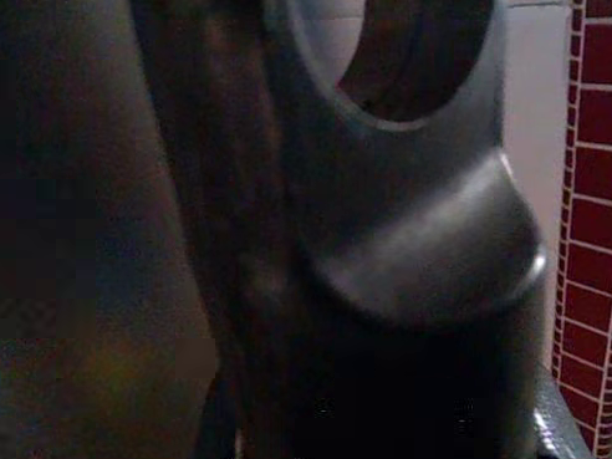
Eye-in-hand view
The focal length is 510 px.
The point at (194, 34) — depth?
6.4 centimetres

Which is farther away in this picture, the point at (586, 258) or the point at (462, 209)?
the point at (586, 258)

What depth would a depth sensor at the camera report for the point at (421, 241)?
6.1 centimetres

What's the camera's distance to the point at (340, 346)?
5.9 centimetres

